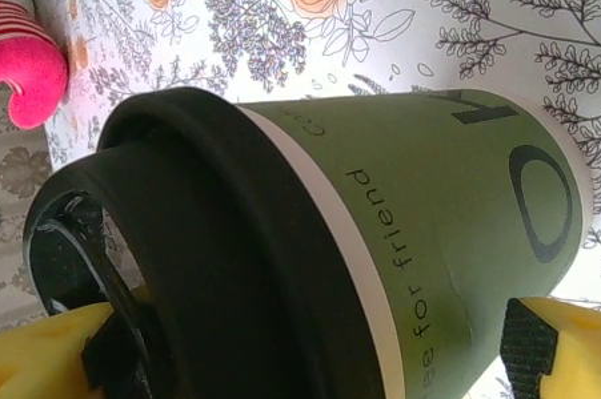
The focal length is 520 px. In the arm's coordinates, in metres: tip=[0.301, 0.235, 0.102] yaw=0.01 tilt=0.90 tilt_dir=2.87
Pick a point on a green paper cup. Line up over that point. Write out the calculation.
Green paper cup: at (445, 206)
Going straight down, the gripper lands at: (562, 201)
Error right in the picture ≈ 0.008 m (as if seen from straight overhead; perspective puts the point's pixel left of the landing spot)
Error up in the picture ≈ 0.018 m
Picture right, in the arm's axes = (cos(yaw), sin(yaw)) = (cos(0.01), sin(0.01)) = (1.000, 0.010)
Picture up, in the arm's axes = (-sin(yaw), cos(yaw)) = (-0.010, 1.000)
Move = error right × picture right + error up × picture up = 0.008 × (1.000, 0.010) + 0.018 × (-0.010, 1.000) = (0.008, 0.018) m
Target = tip + move = (0.301, 0.235) + (0.008, 0.018) = (0.309, 0.253) m
Length of the move = √(0.008² + 0.018²) = 0.01970 m
Already lined up (within 0.02 m)? 0.01970 < 0.02, so yes
